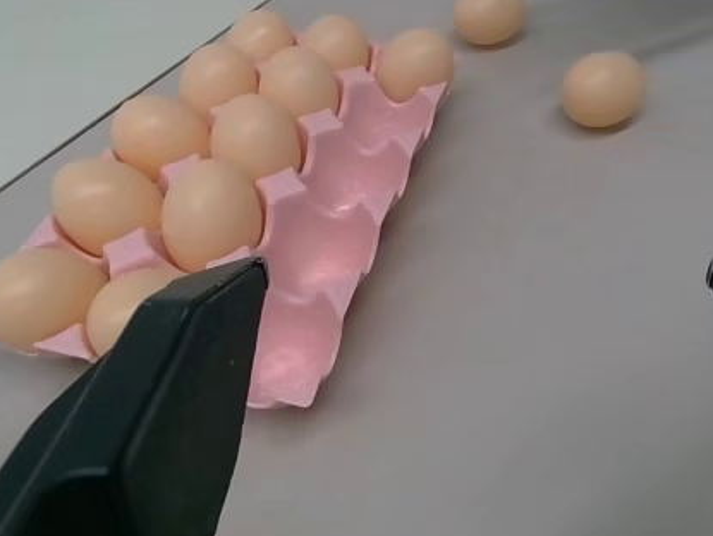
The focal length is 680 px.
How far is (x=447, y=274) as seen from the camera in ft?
0.912

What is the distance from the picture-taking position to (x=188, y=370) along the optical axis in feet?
0.239

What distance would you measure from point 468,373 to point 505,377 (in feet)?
0.044

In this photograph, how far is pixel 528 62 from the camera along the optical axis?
382mm

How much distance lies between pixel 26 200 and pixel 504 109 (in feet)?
0.801

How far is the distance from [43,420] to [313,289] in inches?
7.91

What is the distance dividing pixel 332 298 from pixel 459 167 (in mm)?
123

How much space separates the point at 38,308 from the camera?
242mm

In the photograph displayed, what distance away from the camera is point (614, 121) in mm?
321

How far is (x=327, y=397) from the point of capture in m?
0.244

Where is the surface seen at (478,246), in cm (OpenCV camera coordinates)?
(5.3, -0.9, 28.7)

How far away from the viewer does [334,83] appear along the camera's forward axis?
0.326 meters

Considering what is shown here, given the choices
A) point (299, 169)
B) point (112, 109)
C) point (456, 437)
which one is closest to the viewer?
point (456, 437)

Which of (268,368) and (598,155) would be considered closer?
(268,368)

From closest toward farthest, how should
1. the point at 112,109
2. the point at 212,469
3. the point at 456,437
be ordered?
the point at 212,469, the point at 456,437, the point at 112,109

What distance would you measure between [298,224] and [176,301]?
0.197 m

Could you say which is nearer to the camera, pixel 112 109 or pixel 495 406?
pixel 495 406

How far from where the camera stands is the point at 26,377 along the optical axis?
10.50 inches

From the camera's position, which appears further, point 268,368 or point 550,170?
point 550,170

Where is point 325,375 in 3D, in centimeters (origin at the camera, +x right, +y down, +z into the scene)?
(-1.0, 3.6, 22.8)

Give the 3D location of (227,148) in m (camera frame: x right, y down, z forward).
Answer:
(-0.053, -0.050, 0.287)

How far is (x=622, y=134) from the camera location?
0.327 meters
